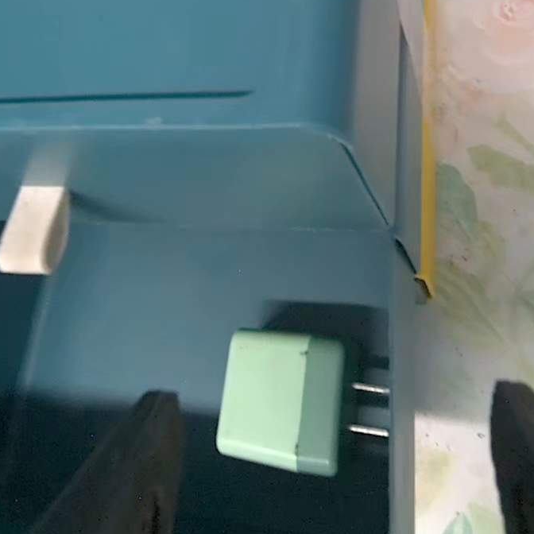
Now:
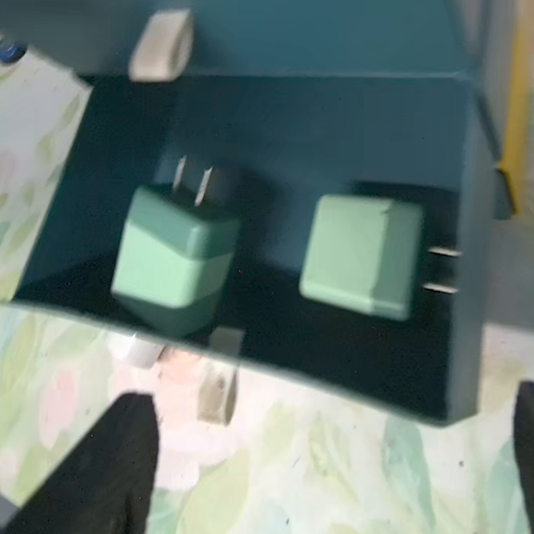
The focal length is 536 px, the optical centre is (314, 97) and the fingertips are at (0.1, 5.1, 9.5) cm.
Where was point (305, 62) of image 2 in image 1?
[207, 222]
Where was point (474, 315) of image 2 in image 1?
[405, 433]
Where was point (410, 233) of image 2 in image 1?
[332, 373]
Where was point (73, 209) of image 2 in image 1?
out of view
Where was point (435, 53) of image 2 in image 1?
[354, 219]
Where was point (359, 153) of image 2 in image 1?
[270, 270]
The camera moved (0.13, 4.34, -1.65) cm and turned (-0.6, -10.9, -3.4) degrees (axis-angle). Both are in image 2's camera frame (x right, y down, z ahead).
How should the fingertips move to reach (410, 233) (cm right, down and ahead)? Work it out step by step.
In image 1: (332, 373)
Lens distortion: small
Without the rotation = (332, 373) rotated by (0.6, 10.9, 3.4) degrees = (419, 376)
Parallax in y = 376 − 233 = 143 px
Pixels from centre = 376 − 97 = 279 px
Depth = (focal length × move down − pixels from centre × move ahead) / parallax = (536 × 4.34 − 279 × (-1.65)) / 143 = (2326.24 − (-460.35)) / 143 = 2786.59 / 143 = 19.5 cm
Right of the camera ≈ 3.5 cm
Down from the camera ≈ 4.6 cm
From the fingertips = (right, down, depth) − fingertips = (3.5, 4.6, 19.5) − (0.1, 5.1, 9.5) = (3.4, -0.5, 10.0) cm
Would the fingertips close on that exact spot? no
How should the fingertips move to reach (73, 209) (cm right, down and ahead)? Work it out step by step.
In image 1: out of view, so can't triangulate
Depth by eye ≈ 24.7 cm
Right of the camera ≈ -11.2 cm
Down from the camera ≈ 4.8 cm
From the fingertips = (right, down, depth) − fingertips = (-11.2, 4.8, 24.7) − (0.1, 5.1, 9.5) = (-11.3, -0.3, 15.2) cm
Would the fingertips close on that exact spot? no
